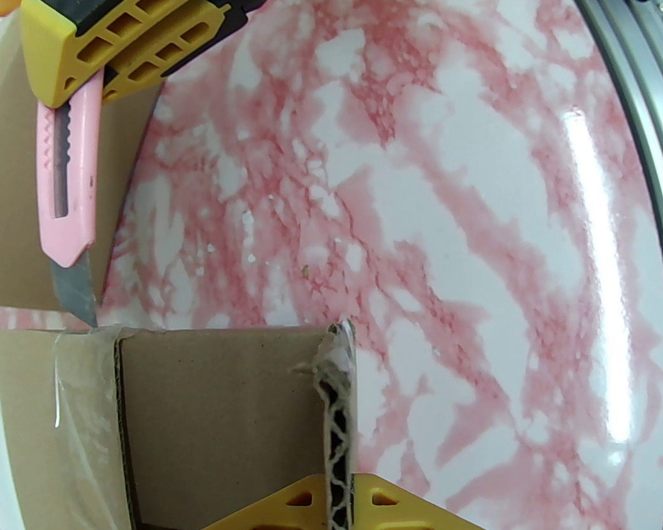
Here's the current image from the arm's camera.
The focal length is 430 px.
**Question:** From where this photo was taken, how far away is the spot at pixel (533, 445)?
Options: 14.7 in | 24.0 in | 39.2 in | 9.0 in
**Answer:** 9.0 in

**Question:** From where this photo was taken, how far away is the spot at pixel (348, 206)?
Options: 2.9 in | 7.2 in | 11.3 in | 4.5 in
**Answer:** 11.3 in

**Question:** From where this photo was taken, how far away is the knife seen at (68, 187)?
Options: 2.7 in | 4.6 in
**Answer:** 4.6 in

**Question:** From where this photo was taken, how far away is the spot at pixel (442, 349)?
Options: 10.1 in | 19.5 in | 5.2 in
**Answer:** 10.1 in

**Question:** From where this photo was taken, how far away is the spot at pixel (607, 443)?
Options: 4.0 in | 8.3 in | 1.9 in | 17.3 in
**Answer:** 8.3 in

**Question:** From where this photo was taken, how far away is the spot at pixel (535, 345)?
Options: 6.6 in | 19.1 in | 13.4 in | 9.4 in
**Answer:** 9.4 in

